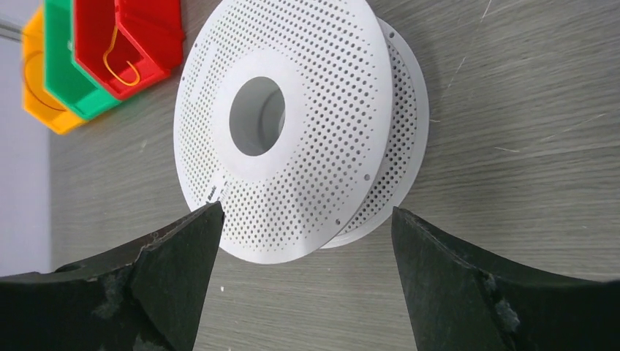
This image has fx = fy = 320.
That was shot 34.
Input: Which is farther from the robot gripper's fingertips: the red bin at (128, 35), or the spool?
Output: red bin
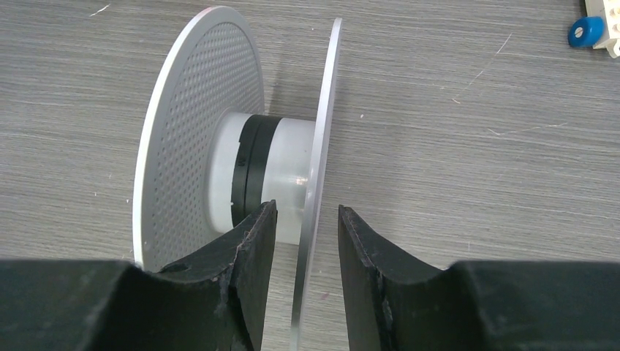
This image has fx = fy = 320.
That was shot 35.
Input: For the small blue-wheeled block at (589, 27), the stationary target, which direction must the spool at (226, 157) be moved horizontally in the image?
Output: right
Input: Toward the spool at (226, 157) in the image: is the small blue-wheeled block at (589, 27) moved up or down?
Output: down
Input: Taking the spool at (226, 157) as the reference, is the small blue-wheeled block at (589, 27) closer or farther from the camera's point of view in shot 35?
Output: farther
